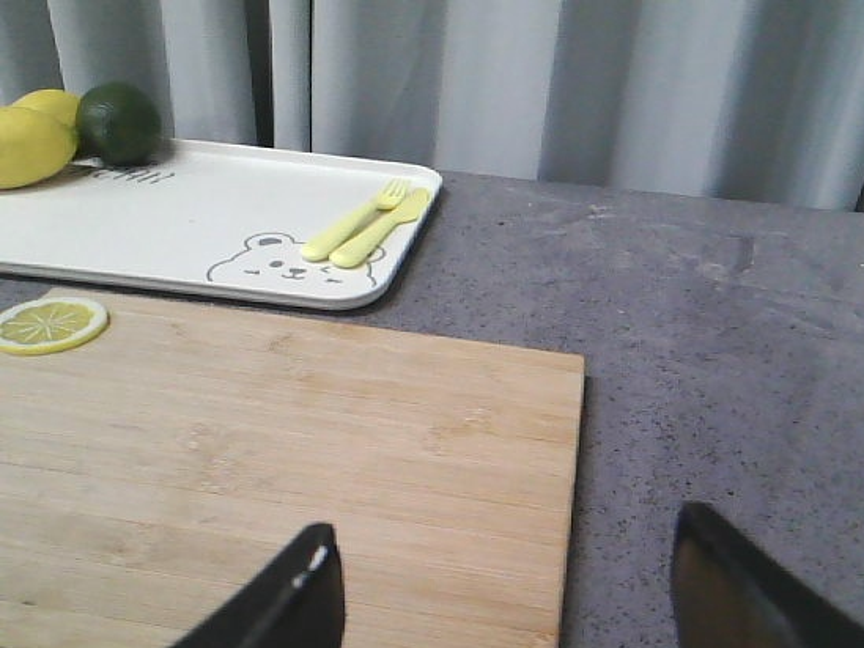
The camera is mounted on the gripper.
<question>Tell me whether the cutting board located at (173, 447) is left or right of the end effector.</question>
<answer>left</answer>
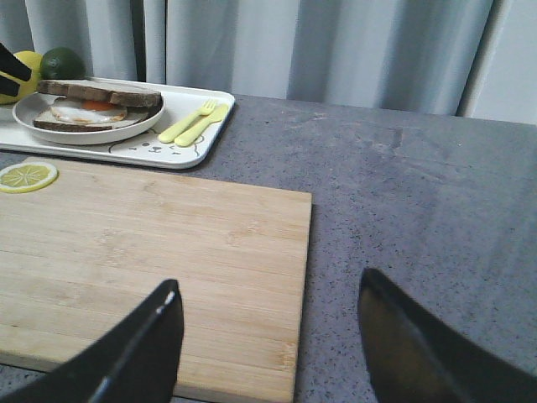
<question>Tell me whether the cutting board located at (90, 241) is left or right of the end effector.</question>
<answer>left</answer>
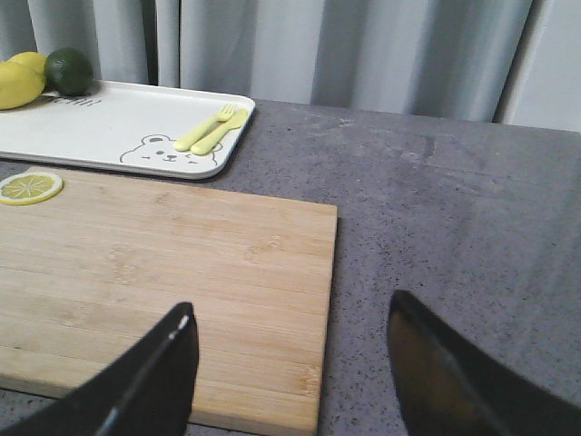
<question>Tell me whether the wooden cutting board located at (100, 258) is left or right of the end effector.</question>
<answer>left</answer>
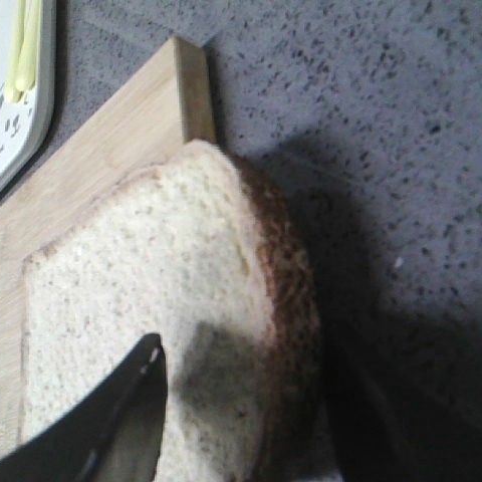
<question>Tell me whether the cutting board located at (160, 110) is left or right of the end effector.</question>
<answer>left</answer>
